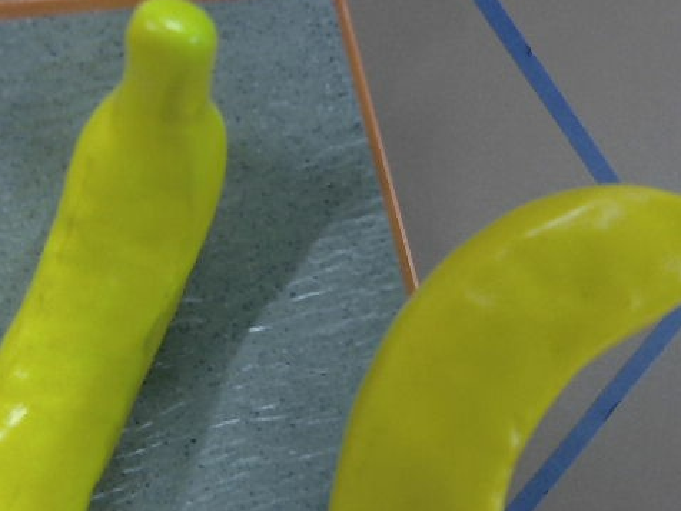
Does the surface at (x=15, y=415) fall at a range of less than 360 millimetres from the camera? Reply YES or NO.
YES
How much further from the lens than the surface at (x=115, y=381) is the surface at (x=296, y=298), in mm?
30 millimetres
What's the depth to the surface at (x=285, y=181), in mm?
187 millimetres
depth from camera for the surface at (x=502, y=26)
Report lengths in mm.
276 millimetres
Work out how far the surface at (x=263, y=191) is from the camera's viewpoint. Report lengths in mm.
187 millimetres
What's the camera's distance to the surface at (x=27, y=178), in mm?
171 millimetres
